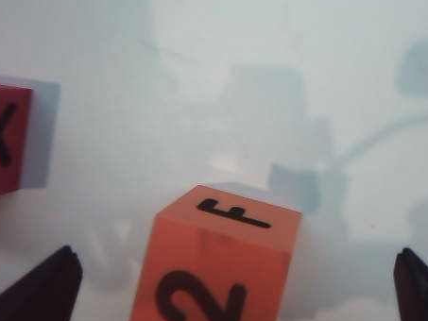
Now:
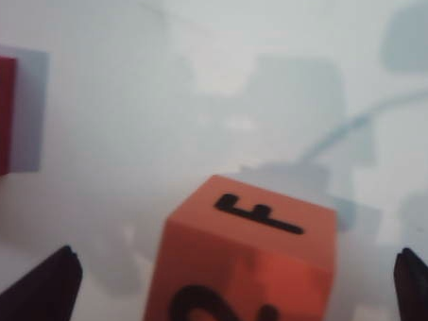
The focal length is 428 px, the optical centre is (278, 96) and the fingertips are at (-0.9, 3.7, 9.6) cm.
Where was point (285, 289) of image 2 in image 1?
[252, 270]
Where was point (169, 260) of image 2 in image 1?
[157, 250]
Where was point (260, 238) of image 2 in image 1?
[233, 230]
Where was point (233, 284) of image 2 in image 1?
[209, 268]
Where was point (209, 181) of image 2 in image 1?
[194, 189]
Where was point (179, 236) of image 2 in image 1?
[166, 229]
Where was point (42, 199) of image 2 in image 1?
[47, 211]
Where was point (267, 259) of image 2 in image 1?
[238, 245]
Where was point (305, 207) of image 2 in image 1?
[274, 209]
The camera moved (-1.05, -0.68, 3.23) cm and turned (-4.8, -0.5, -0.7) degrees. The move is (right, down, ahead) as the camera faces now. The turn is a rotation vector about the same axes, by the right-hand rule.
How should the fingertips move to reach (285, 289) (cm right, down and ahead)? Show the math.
Match in image 1: (252, 270)
Lens distortion: small
Without the rotation = (252, 270) rotated by (4.8, 0.5, 0.7) degrees = (255, 229)
Parallax in y = 229 - 289 = -60 px
Pixels from centre = 229 - 96 = 133 px
Depth = (focal length * move down - pixels from centre * move ahead) / parallax = (428 * (-0.68) - 133 * 3.23) / (-60) = (-291.04 - 429.59) / (-60) = -720.63 / (-60) = 12.0 cm
Right of the camera = (x - centre x) * depth / focal length = (285 - 278) * 12.0 / 428 = 0.2 cm
Down from the camera = (y - centre y) * depth / focal length = (289 - 96) * 12.0 / 428 = 5.4 cm
Offset = (right, down, depth) - fingertips = (0.2, 5.4, 12.0) - (-0.9, 3.7, 9.6) = (1.1, 1.7, 2.4) cm
Between the fingers? no
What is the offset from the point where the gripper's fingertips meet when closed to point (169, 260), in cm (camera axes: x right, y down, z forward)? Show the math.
Match in image 1: (157, 250)
Lens distortion: small
Without the rotation = (157, 250) rotated by (4.8, 0.5, 0.7) degrees = (162, 209)
Parallax in y = 209 - 260 = -51 px
Pixels from centre = 209 - 96 = 113 px
Depth = (focal length * move down - pixels from centre * move ahead) / parallax = (428 * (-0.68) - 113 * 3.23) / (-51) = (-291.04 - 364.99) / (-51) = -656.03 / (-51) = 12.9 cm
Right of the camera = (x - centre x) * depth / focal length = (169 - 278) * 12.9 / 428 = -3.3 cm
Down from the camera = (y - centre y) * depth / focal length = (260 - 96) * 12.9 / 428 = 4.9 cm
Offset = (right, down, depth) - fingertips = (-3.3, 4.9, 12.9) - (-0.9, 3.7, 9.6) = (-2.4, 1.2, 3.3) cm
Between the fingers? no
